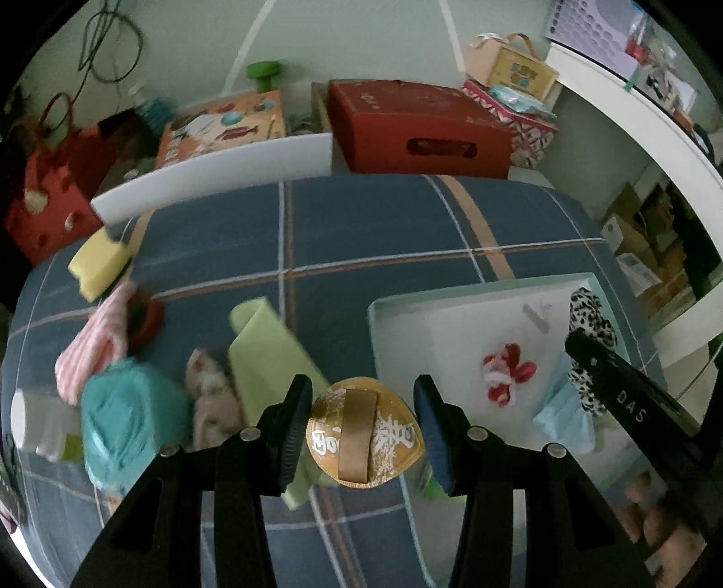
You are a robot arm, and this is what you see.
How far back from the lens is the surface at (408, 115) (cm)? Tell me briefly.
37.4 centimetres from the camera.
How far is the surface at (247, 328) from where the picture was taken (cm)? Tell me briefly.
19.1 centimetres.
Judging by depth only, is the surface at (539, 141) nearer to the viewer than the surface at (301, 225)? Write 1 for yes and 0 for no.
0
What distance separates the surface at (439, 325) from the camera (cm)? Tell me briefly.
The camera is 24.1 centimetres from the surface at (439, 325).
